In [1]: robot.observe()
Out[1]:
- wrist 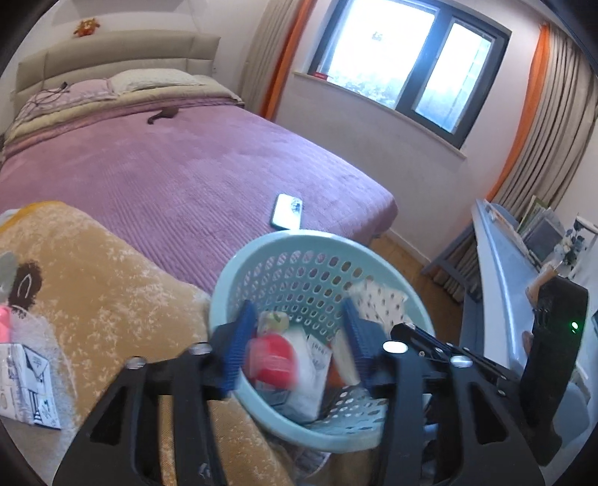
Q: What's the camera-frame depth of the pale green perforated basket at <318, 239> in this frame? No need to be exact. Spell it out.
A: thirty centimetres
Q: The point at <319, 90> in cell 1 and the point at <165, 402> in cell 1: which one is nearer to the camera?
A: the point at <165, 402> in cell 1
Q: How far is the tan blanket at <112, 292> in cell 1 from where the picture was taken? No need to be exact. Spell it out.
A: thirteen centimetres
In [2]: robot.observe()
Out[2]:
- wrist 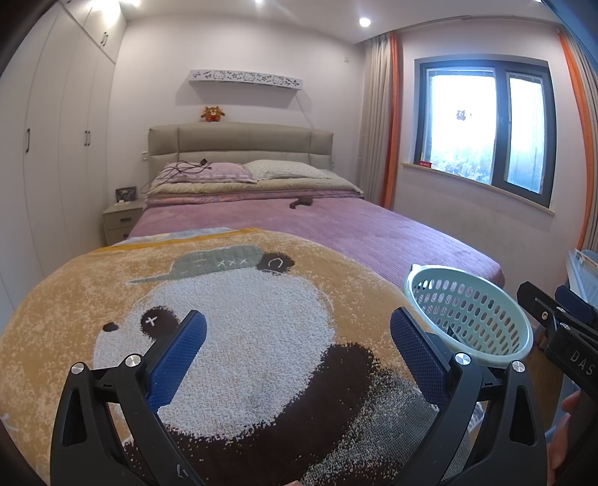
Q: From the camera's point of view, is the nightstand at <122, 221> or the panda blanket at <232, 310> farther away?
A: the nightstand
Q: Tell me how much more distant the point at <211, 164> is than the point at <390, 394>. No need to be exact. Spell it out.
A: one hundred forty-two centimetres
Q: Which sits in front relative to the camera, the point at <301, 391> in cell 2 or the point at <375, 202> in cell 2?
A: the point at <301, 391> in cell 2
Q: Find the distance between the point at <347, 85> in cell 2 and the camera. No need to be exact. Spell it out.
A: two hundred twenty-eight centimetres
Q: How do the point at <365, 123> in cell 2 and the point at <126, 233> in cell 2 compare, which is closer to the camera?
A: the point at <126, 233> in cell 2
